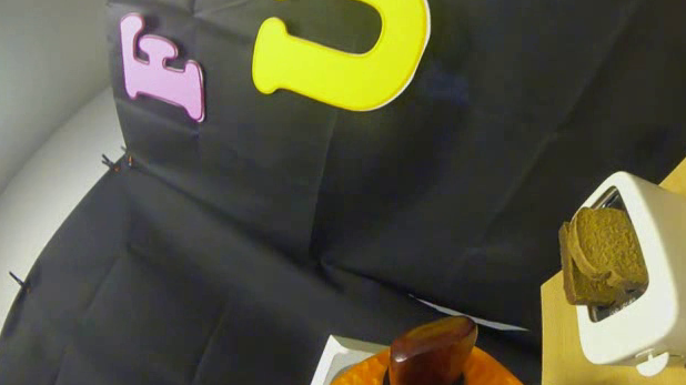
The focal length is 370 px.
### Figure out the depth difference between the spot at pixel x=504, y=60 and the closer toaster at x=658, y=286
9.6 in

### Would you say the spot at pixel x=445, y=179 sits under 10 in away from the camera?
no

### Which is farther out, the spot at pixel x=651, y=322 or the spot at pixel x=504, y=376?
the spot at pixel x=651, y=322

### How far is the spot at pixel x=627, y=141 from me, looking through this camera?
16.7 in

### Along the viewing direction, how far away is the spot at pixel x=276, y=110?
26.5 in

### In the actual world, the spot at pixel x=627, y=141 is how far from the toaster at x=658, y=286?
13.7 in

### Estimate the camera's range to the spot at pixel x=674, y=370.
9.2 in

